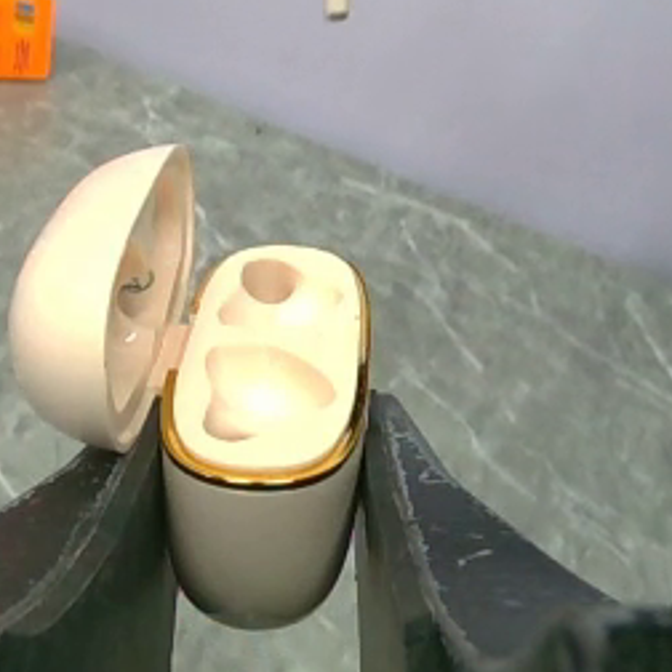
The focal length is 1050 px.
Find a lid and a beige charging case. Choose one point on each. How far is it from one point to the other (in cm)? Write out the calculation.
Lid: pixel (100, 289), depth: about 10.7 cm
Beige charging case: pixel (260, 369), depth: about 12.4 cm
Offset in the image plane: about 1.8 cm
Depth offset = 12.4 - 10.7 = 1.7 cm
Distance = sqrt(offset in the image plane^2 + depth offset^2) = sqrt(1.8^2 + 1.7^2) = 2.5 cm
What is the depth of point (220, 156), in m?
0.770
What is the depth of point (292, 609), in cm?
11.9
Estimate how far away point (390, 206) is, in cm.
75.5
